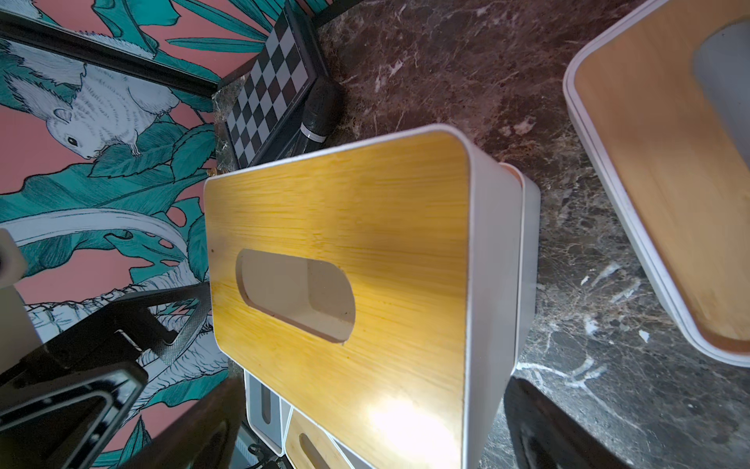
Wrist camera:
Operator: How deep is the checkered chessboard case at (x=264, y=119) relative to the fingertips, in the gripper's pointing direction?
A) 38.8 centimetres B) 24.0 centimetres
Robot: A)
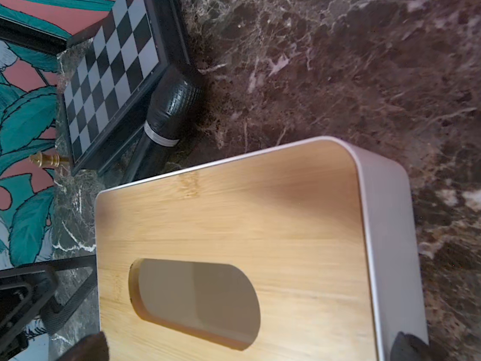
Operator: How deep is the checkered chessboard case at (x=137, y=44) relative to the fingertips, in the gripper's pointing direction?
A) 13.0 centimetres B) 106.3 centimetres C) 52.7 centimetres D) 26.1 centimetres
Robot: D)
